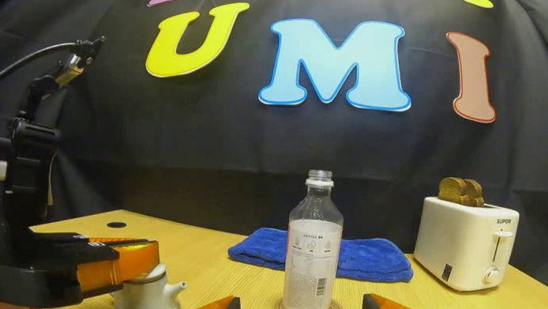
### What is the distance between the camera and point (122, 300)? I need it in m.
0.17 metres

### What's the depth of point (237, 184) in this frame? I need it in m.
0.57 metres

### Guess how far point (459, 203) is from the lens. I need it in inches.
13 inches

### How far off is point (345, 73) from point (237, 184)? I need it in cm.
38 centimetres

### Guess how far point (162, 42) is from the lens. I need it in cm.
68 centimetres

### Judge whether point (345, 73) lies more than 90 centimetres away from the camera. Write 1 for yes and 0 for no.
0

